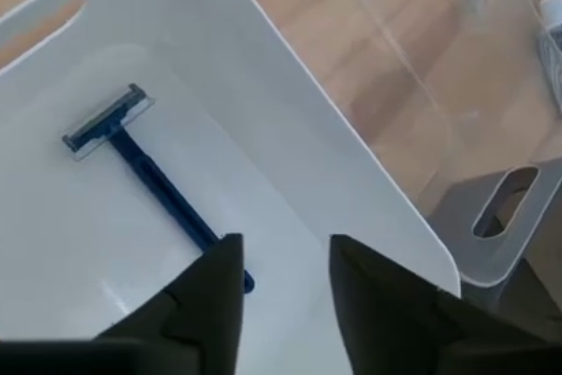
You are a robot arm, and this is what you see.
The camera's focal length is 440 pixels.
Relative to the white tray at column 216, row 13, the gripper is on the right.
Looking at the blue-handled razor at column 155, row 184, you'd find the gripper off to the right in this shot.
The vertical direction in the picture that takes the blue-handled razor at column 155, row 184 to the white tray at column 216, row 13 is up.
